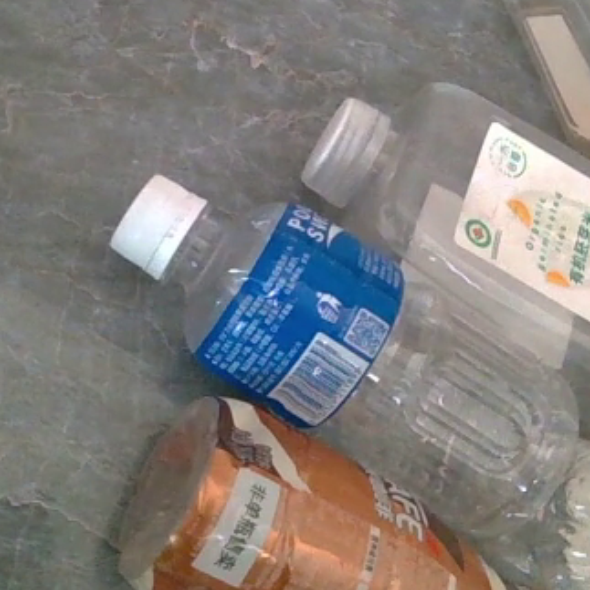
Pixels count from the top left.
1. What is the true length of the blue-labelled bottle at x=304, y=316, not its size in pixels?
16.0 centimeters
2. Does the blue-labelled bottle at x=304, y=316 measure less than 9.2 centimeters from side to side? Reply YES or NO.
YES
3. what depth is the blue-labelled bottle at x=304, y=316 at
21.3 centimeters
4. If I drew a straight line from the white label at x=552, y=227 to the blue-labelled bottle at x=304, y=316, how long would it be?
11.7 centimeters
